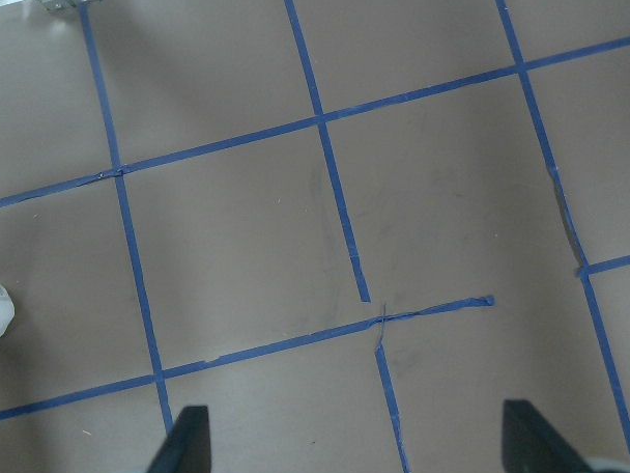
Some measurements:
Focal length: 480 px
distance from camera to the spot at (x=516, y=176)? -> ~21.2 inches
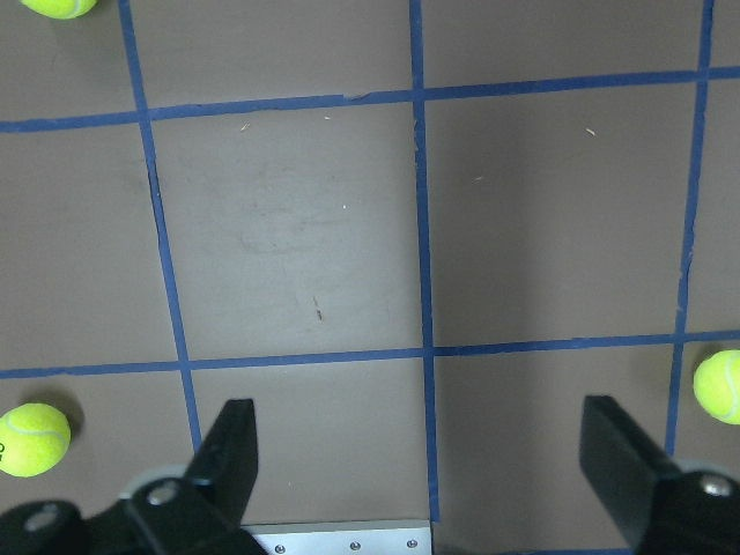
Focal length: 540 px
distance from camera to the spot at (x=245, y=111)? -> ~18.4 inches
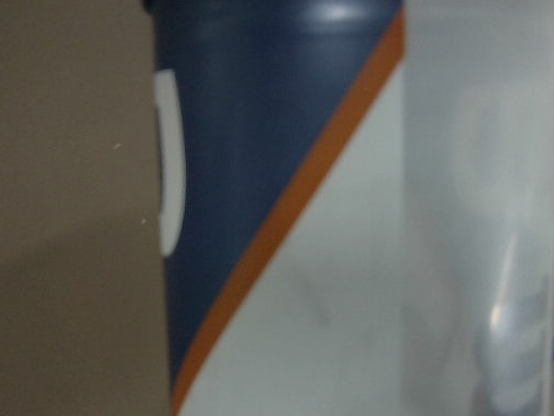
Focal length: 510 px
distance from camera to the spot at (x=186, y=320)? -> ~4.8 inches
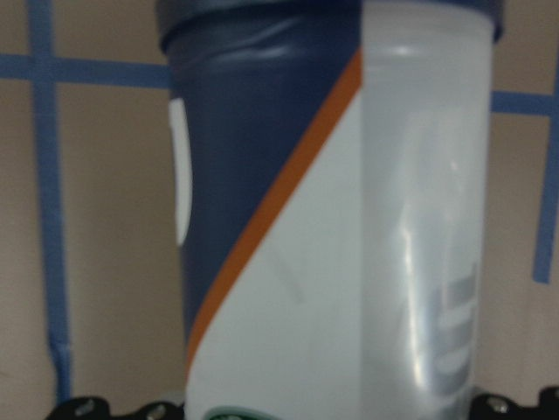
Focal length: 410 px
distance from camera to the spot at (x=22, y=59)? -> ~6.6 inches
